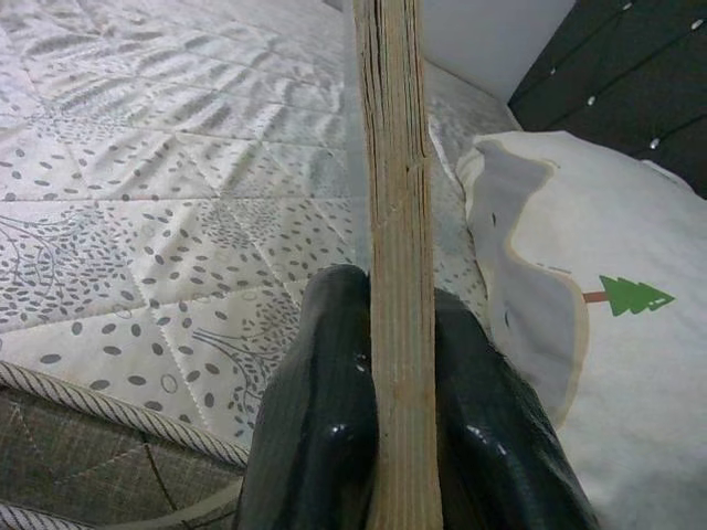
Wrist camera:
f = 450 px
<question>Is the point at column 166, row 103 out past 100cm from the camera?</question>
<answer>No</answer>
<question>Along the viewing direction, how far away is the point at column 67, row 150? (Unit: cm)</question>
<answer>Depth: 35.1cm.</answer>
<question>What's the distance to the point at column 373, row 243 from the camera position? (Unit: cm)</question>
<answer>It's roughly 6.5cm from the lens.</answer>
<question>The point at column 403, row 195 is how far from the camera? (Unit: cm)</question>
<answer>Roughly 6.4cm from the viewpoint.</answer>
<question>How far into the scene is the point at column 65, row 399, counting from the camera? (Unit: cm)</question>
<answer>Roughly 22.4cm from the viewpoint.</answer>
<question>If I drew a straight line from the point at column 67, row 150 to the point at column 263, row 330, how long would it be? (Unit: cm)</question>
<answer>Close to 21.3cm.</answer>
